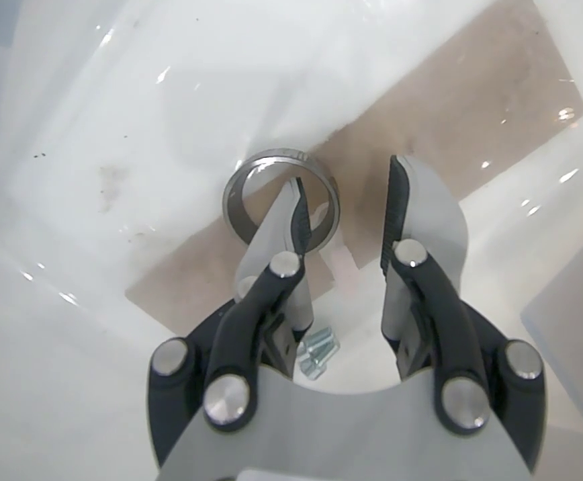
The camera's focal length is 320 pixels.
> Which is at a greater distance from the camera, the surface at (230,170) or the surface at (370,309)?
The surface at (370,309).
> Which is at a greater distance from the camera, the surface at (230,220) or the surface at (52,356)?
The surface at (52,356).
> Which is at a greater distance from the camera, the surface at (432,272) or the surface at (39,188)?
The surface at (39,188).
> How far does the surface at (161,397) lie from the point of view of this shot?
~3 inches.
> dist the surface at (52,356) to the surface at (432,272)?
~9 inches.
